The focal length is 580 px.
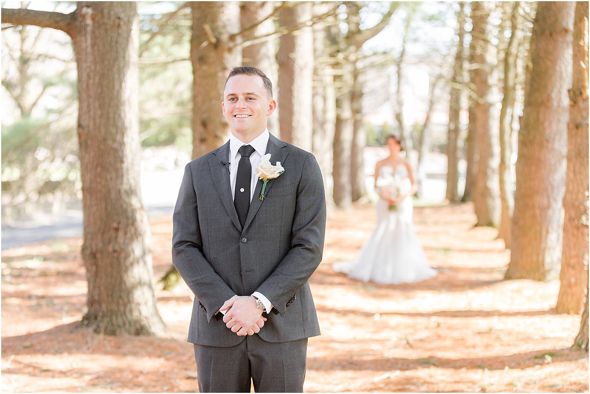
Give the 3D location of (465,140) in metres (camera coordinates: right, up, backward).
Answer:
(9.64, 3.19, -32.78)

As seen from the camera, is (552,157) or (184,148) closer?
(552,157)

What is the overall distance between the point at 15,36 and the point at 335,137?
39.5 ft

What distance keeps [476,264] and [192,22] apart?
22.5 ft

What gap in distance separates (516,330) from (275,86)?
930 centimetres

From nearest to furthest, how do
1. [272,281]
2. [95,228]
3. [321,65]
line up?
[272,281] → [95,228] → [321,65]

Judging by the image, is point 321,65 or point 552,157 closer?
point 552,157

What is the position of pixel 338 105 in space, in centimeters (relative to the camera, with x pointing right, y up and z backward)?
(165, 350, -2202)

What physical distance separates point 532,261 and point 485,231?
6.73 meters

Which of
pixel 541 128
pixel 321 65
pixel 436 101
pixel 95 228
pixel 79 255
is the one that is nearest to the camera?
pixel 95 228

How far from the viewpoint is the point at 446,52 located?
69.9ft

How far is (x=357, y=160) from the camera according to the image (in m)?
24.0

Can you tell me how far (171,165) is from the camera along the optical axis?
5444 centimetres

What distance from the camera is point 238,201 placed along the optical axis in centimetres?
285

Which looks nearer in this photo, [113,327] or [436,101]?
[113,327]

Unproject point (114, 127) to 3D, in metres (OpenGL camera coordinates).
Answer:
(-1.73, 0.67, -5.54)

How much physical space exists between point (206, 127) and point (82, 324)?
2.76 metres

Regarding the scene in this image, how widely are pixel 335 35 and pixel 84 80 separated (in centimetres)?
1563

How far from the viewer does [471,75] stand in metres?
18.4

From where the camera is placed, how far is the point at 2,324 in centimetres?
646

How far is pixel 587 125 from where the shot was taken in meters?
5.93

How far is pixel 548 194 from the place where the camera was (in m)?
8.27

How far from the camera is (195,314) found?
9.59 feet
